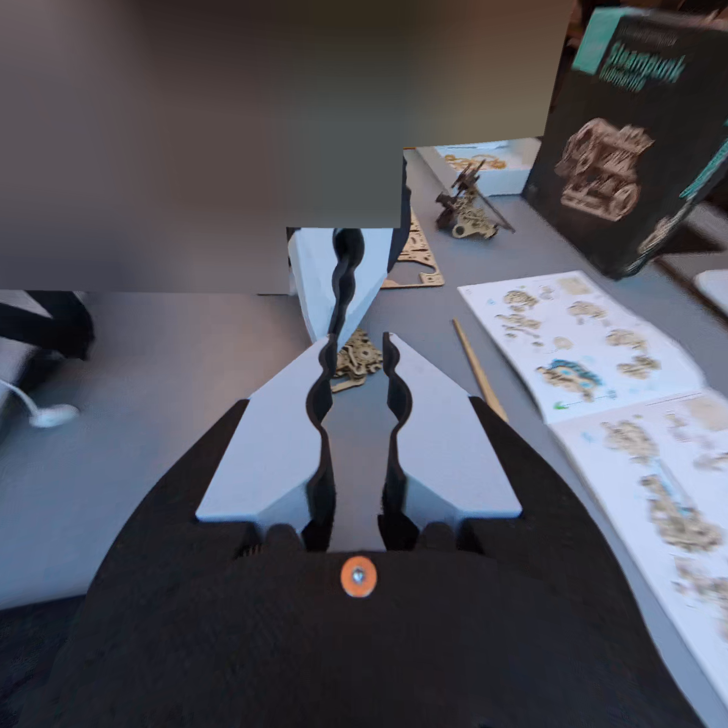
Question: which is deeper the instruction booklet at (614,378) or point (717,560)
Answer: The instruction booklet at (614,378), it's more distant.

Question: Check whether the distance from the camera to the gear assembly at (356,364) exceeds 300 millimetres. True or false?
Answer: False

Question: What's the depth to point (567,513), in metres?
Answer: 0.063 metres from the camera.

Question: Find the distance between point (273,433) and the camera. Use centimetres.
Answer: The depth is 8.2 centimetres.

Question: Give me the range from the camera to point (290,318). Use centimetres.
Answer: Depth: 26.8 centimetres.

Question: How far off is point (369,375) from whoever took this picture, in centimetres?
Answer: 23.3 centimetres from the camera.

